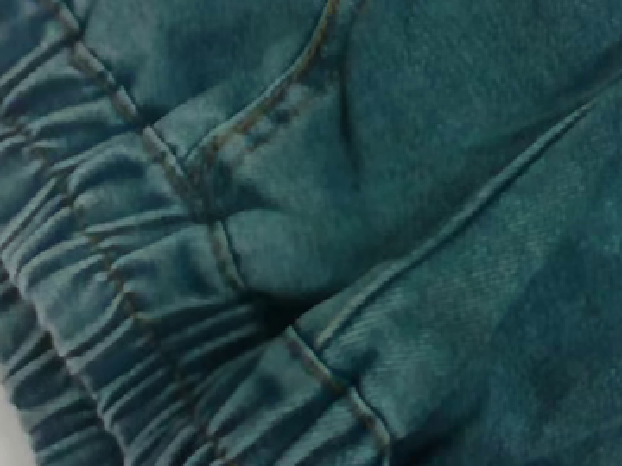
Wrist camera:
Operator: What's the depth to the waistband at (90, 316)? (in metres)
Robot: 0.224 m.
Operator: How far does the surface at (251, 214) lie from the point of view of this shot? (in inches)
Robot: 9.1 in.
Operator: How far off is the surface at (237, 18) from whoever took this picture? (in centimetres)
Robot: 24.5 cm.
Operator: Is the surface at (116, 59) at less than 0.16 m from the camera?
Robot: No.
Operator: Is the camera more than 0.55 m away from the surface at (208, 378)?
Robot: No.
